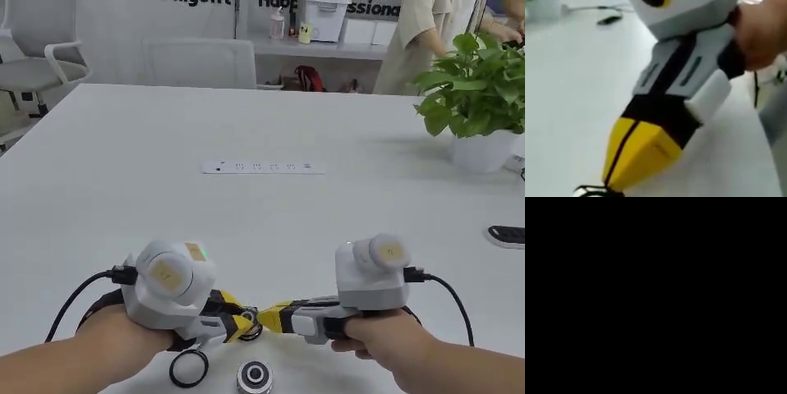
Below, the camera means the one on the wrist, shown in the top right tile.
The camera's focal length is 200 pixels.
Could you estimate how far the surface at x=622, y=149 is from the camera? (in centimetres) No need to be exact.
12

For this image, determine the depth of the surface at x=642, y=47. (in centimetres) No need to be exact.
41

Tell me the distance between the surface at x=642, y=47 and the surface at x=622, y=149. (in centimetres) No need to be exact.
32

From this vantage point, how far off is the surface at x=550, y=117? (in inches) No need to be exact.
8

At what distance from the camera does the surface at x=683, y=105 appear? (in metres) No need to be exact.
0.12

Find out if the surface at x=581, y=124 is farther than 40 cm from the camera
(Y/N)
N

